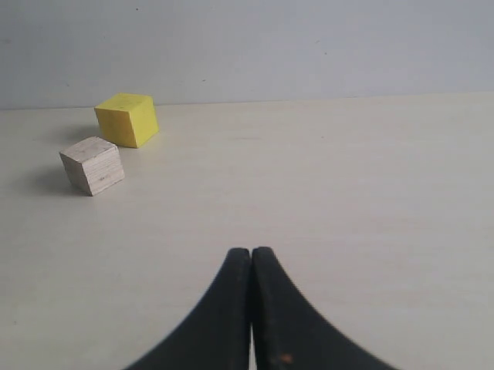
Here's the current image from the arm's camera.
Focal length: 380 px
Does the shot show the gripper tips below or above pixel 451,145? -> below
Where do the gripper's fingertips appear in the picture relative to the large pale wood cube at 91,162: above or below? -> below
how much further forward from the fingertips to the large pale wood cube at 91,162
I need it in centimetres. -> 33.2 centimetres
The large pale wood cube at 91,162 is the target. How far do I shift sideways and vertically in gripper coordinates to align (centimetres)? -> 18.1 centimetres to the left; 7.7 centimetres down
